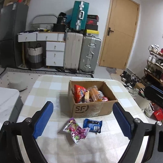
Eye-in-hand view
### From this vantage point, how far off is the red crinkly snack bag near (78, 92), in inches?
16.2 inches or so.

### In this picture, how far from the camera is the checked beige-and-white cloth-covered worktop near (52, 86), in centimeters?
The camera is 62.0 centimeters from the checked beige-and-white cloth-covered worktop near (52, 86).

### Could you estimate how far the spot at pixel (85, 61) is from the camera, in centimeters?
Its depth is about 186.2 centimeters.

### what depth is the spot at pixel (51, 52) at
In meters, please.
I'd estimate 1.733 meters.

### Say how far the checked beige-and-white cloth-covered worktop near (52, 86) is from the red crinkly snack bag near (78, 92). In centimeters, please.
It's about 29.4 centimeters.

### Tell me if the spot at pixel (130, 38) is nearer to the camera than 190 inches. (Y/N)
Y

